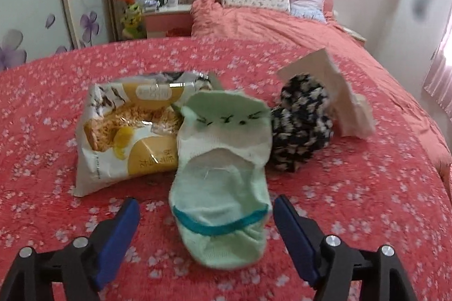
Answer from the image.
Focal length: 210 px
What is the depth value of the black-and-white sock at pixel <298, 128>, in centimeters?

It's about 13.7 cm away.

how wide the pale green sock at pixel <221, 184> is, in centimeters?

6.0 cm

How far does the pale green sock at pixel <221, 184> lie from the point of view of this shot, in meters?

The depth is 0.141 m.

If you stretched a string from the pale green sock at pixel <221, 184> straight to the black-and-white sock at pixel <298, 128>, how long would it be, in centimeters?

approx 6.6 cm

